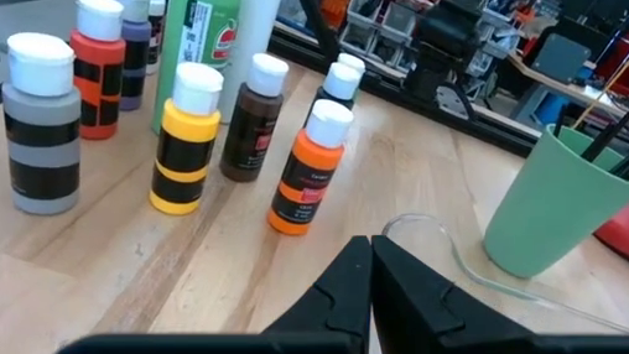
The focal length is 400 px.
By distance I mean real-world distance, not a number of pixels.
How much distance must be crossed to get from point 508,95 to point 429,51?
3.385 metres

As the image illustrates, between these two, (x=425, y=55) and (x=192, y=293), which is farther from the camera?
(x=425, y=55)

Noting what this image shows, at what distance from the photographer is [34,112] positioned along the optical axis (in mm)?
203

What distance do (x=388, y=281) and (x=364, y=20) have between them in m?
2.212

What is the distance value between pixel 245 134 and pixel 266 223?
0.224ft

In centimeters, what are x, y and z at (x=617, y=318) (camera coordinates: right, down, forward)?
(27.9, 13.0, 35.5)

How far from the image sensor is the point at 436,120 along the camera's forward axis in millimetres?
608

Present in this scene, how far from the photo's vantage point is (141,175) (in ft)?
0.971

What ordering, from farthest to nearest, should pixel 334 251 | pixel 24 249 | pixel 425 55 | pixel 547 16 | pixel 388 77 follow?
pixel 547 16, pixel 388 77, pixel 425 55, pixel 334 251, pixel 24 249

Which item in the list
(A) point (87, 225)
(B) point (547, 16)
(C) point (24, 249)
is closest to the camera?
(C) point (24, 249)

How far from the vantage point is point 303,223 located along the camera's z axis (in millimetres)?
293

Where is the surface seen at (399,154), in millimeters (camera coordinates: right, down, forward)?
(101, -27, 474)

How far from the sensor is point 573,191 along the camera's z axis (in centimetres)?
29.2

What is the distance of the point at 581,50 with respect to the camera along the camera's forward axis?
6.122 feet

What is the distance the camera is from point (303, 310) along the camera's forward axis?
2.55 inches

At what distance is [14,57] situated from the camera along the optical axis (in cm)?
19.3

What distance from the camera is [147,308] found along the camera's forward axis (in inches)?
8.45

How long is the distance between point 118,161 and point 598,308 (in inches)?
17.00

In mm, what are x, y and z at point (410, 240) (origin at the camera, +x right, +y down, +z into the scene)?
(83, 55, 344)

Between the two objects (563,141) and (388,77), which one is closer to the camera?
(563,141)

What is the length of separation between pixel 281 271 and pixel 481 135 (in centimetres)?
45.8

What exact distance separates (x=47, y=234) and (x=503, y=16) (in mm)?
2136

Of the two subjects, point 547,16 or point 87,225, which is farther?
point 547,16
